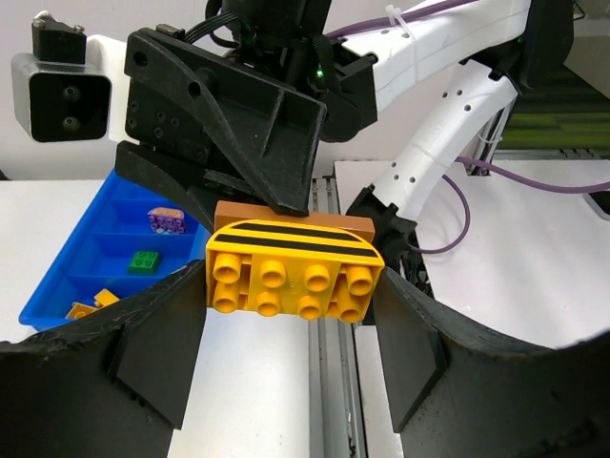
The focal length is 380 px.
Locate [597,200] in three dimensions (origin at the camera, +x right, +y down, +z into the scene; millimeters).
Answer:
(555, -60, 703)

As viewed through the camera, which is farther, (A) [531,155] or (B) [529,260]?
(A) [531,155]

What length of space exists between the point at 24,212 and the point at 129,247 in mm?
283

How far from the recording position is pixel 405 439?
10.1 centimetres

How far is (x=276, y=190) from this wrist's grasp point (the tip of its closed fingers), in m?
0.034

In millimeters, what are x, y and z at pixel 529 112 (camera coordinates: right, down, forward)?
(1602, -858, 2645)

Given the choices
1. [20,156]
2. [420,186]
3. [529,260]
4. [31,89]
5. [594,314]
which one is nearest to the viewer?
[31,89]

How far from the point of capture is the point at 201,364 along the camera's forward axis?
0.496 meters

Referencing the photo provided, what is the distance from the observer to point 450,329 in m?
0.083

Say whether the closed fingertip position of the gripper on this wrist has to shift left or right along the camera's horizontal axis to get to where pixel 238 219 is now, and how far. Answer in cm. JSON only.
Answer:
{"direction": "left", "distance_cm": 2.0}

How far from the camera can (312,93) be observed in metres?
0.280

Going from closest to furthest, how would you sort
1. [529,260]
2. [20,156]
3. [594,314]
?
[594,314]
[529,260]
[20,156]

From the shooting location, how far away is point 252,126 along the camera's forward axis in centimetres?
17.9

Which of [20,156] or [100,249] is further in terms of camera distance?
[20,156]

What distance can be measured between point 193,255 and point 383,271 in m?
0.427

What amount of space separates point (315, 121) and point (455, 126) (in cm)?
29.4

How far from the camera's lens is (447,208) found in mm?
708

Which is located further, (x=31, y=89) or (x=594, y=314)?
(x=594, y=314)

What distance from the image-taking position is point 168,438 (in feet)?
0.358

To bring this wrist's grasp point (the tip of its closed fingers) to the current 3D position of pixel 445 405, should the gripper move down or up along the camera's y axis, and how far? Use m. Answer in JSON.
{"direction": "down", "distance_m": 0.017}

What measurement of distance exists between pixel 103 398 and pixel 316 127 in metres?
0.154

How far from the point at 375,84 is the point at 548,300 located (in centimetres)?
46.0

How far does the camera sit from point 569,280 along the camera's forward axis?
589mm

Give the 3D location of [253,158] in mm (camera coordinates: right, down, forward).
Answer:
(-22, -31, 159)

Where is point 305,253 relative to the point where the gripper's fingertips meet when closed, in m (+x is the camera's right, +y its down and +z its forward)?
(0.006, -0.009, -0.018)

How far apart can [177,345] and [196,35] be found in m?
0.169

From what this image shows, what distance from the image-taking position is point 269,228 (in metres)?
0.142
